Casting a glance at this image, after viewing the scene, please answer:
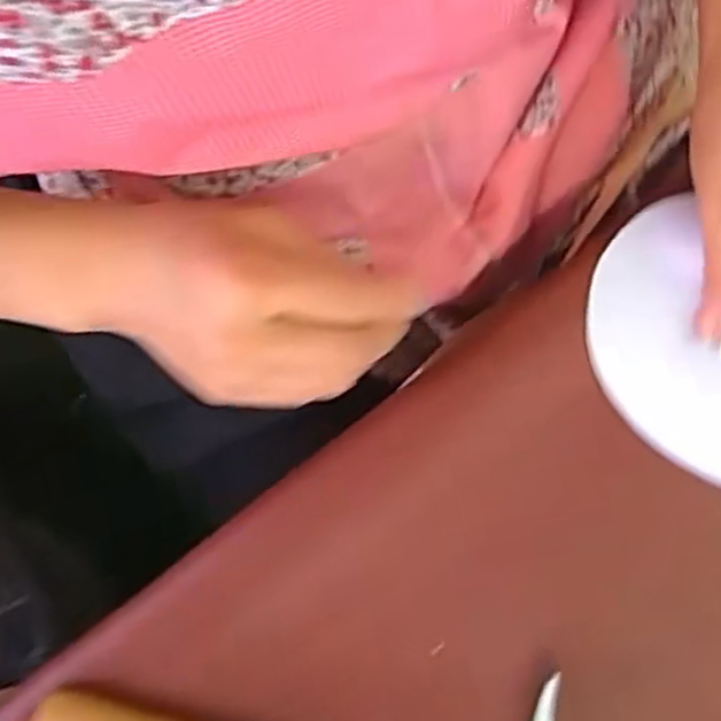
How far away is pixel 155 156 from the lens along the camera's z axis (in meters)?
0.316

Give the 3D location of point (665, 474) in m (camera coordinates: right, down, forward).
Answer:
(0.146, 0.054, 0.369)

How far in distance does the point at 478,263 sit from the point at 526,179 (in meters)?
0.053

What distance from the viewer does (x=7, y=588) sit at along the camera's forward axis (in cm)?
103.9

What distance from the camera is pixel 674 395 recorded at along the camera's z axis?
36.1 centimetres

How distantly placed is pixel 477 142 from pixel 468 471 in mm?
172

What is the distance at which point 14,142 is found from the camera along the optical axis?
0.282m

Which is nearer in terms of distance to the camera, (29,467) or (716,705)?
(716,705)

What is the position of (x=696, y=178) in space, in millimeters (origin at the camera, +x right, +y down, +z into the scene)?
(149, -81, 337)

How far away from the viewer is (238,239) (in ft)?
1.147

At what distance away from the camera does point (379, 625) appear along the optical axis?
384 mm

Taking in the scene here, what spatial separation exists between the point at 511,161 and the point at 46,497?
824 mm

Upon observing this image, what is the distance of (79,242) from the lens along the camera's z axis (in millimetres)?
349

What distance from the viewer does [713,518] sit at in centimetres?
36.4

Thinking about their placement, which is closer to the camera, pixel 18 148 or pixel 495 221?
pixel 18 148

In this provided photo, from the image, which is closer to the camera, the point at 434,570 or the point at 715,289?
the point at 715,289

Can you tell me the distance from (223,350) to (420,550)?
0.437ft

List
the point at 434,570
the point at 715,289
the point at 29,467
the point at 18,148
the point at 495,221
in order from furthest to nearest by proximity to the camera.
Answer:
the point at 29,467, the point at 495,221, the point at 434,570, the point at 715,289, the point at 18,148

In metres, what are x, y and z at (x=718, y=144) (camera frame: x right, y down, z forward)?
(0.154, -0.093, 0.324)

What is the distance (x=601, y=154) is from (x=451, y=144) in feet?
0.337

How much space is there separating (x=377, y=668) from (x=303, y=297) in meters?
0.173

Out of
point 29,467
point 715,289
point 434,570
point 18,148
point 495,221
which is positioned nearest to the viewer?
point 18,148

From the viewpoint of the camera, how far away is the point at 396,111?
35.0cm
